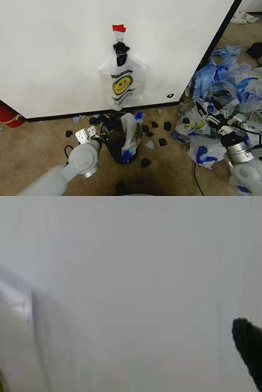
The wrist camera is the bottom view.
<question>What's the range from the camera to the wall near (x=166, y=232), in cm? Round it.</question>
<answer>44</answer>
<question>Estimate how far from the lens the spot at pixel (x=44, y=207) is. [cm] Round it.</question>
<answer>45</answer>
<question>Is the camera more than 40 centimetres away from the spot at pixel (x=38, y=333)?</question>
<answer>Yes.</answer>
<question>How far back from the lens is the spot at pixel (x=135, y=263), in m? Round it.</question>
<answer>0.45</answer>
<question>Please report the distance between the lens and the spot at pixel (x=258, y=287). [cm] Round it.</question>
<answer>44</answer>
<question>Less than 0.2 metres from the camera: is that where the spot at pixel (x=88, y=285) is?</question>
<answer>No.</answer>
